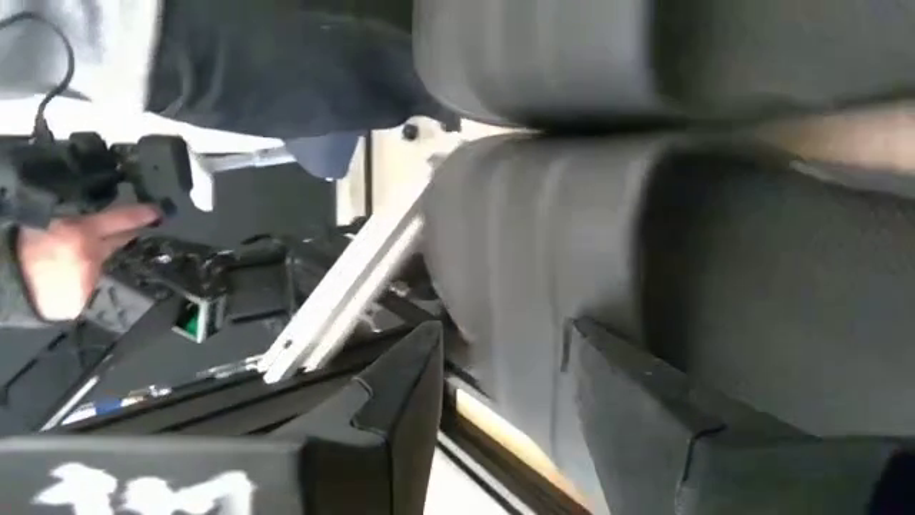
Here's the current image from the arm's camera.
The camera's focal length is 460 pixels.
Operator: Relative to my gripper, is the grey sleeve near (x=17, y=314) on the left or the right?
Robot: Left.
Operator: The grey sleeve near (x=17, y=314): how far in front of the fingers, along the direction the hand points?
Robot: 187 millimetres.
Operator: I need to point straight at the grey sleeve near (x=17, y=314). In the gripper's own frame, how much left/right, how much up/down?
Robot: 316 millimetres left, 90 millimetres down.
